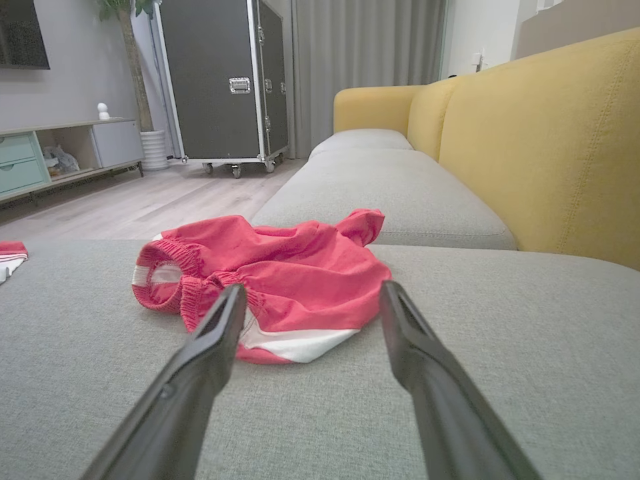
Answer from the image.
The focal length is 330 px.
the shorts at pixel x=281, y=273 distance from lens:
29.2 cm
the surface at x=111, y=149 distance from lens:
258.0 cm
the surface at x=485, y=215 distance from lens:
71.6 cm
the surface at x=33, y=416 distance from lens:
20.5 cm
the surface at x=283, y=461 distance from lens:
18.1 cm
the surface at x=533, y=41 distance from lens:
144.3 cm
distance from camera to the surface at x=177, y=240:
31.9 cm
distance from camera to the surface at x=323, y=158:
135.2 cm
